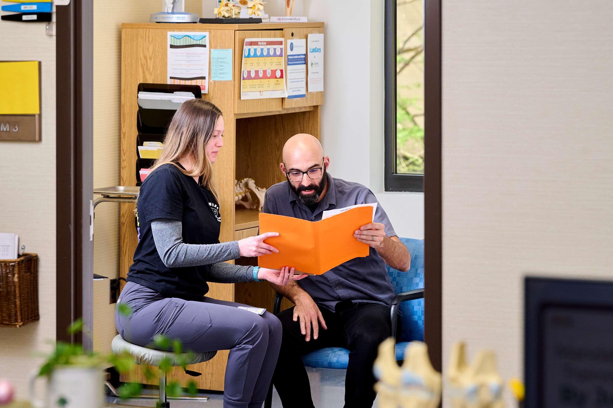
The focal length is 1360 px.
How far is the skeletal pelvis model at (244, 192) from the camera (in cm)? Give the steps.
Edges: (250, 178), (250, 208)
Physical size ~ 17.3 cm
Size in the image = 208 - 178 = 30 px
Depth = focal length * physical size / size in the image = 1360 * 17.3 / 30 = 784.3 cm
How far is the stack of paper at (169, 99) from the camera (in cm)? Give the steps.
Edges: (137, 98), (194, 98)
Physical size ~ 27.2 cm
Size in the image = 194 - 137 = 57 px
Depth = focal length * physical size / size in the image = 1360 * 27.2 / 57 = 649.0 cm
